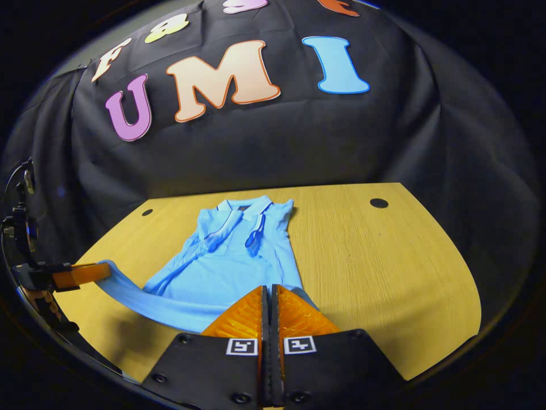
Who's closer to the camera, point (387, 178) or point (237, 250)?
Answer:
Point (237, 250), by the look of it.
In terms of distance to the camera, which is greater: point (294, 79) or point (336, 287)?
Answer:
Point (294, 79) sits farther back.
nearer the camera? point (359, 230) or point (229, 194)
Answer:
Going with point (359, 230).
Quick one: depth of point (210, 198)? [mm]
Answer:
It's 641 millimeters away.
